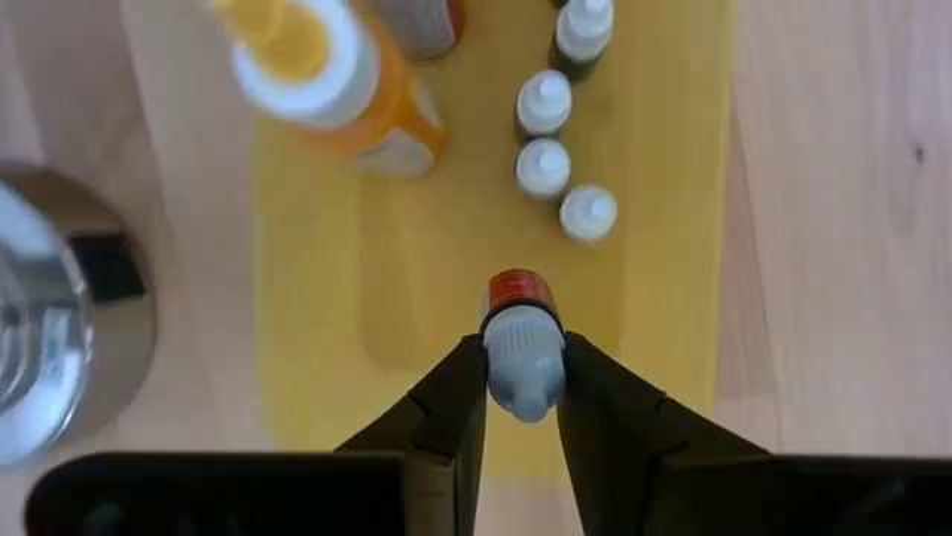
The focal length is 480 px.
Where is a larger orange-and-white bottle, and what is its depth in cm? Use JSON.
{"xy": [322, 73], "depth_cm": 9.4}
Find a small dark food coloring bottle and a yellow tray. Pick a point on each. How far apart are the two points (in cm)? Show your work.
Small dark food coloring bottle: at (592, 27), depth ≈ 15.9 cm
Yellow tray: at (381, 252), depth ≈ 21.1 cm
Gap in the image plane ≈ 10.8 cm
Depth gap = 21.1 − 15.9 = 5.2 cm
Distance = √(gap in the image plane² + depth gap²) = √(10.8² + 5.2²) = 12.0 cm
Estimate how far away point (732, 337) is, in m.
0.206
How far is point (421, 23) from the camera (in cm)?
17.0
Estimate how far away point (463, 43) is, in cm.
20.2
